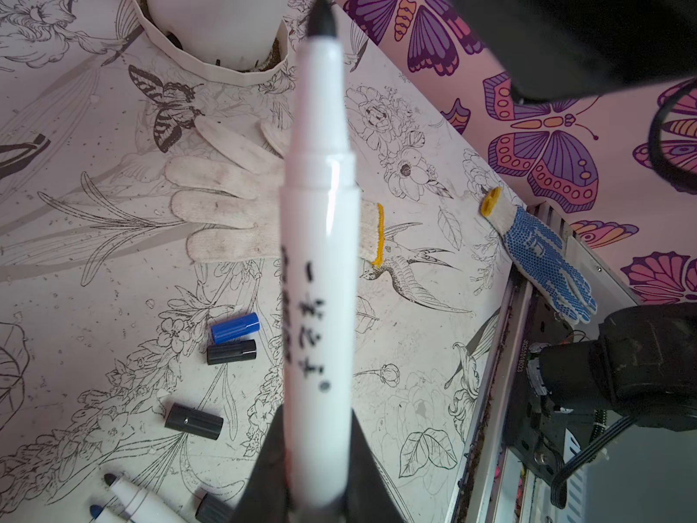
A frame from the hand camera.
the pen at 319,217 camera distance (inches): 2
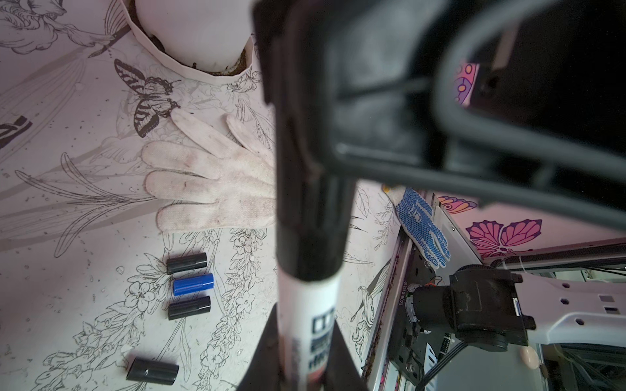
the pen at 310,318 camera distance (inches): 2
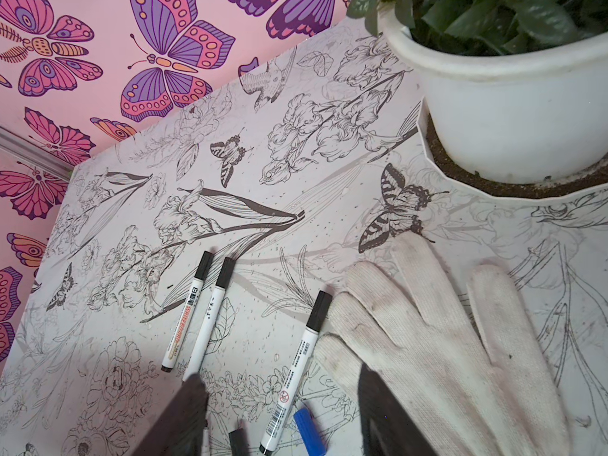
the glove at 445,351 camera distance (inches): 9
